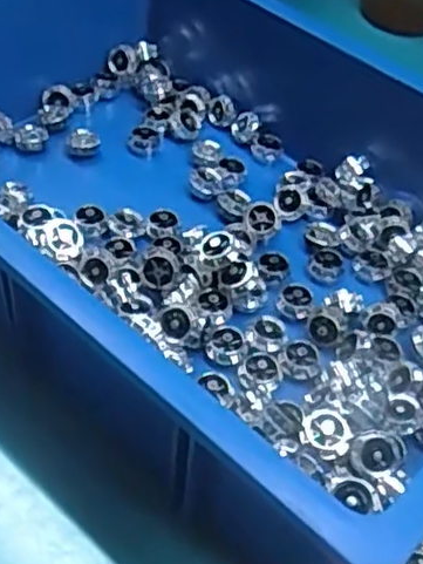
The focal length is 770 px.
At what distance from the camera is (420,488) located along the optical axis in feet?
1.009

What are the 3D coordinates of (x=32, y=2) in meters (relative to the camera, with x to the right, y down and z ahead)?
(-0.138, -0.215, 0.599)

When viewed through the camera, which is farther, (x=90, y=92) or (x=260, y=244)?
(x=90, y=92)

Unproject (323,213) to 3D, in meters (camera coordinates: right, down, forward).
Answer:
(0.083, -0.050, 0.569)

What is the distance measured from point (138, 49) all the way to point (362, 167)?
235mm

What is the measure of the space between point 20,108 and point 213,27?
0.185 meters

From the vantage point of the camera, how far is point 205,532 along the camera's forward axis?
38.2 cm

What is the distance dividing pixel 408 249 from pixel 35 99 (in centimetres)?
33.2

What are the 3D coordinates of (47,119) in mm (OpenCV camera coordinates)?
(-133, -132, 629)

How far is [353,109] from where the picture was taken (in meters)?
0.594

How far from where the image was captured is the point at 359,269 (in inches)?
20.99

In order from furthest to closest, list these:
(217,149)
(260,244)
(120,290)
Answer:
(217,149) → (260,244) → (120,290)

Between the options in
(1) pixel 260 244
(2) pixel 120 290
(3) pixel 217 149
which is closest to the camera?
(2) pixel 120 290

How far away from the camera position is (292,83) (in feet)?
2.035

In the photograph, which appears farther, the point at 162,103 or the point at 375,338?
the point at 162,103

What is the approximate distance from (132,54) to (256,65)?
10.9 centimetres

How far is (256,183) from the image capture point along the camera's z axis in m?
0.615

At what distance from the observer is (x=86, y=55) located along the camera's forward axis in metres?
0.654

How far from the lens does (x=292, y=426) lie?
40.7 centimetres

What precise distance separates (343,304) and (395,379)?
59 mm

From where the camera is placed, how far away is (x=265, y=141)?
620 mm

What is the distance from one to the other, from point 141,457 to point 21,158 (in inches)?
11.72

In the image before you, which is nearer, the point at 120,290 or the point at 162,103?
the point at 120,290
